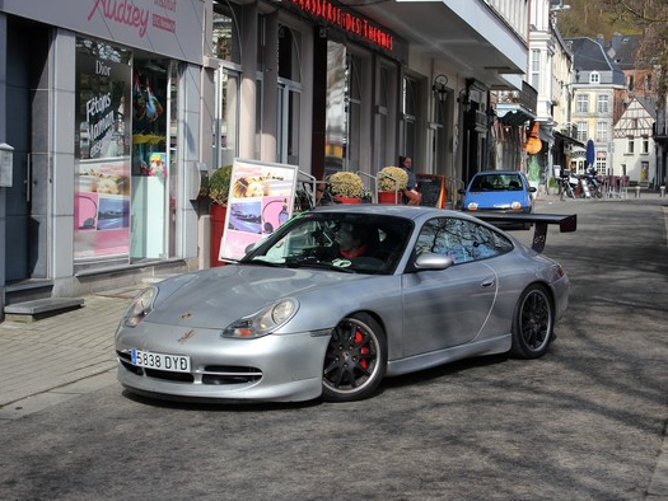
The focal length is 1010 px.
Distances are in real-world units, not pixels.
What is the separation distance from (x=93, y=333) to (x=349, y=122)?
538 inches

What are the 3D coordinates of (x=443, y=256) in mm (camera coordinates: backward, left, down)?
(-7680, -833, 44)

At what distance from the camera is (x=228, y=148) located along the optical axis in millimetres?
16067

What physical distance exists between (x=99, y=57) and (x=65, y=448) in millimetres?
7250

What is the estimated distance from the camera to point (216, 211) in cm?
1402

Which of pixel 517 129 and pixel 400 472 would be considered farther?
pixel 517 129

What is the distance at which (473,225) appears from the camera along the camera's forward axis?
8.76 m

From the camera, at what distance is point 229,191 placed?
13370 millimetres

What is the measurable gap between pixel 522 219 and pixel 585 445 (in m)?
4.52

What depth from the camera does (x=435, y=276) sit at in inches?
307

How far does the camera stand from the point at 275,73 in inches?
685

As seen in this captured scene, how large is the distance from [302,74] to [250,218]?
6591 mm

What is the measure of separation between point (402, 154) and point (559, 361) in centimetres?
1884

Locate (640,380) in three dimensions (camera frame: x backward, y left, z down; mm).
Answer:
(-7822, -2382, 1013)

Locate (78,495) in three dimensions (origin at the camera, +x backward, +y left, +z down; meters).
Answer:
(-4.93, 1.24, 1.19)

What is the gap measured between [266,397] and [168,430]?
26.7 inches

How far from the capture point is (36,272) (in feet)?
36.3

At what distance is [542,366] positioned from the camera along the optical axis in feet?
27.4

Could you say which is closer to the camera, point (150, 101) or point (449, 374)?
point (449, 374)

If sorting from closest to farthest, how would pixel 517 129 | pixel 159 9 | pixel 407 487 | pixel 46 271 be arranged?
pixel 407 487, pixel 46 271, pixel 159 9, pixel 517 129

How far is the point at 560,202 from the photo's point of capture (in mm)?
46252

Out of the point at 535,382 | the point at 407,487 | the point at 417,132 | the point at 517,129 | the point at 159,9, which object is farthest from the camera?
the point at 517,129

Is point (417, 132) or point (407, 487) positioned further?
point (417, 132)
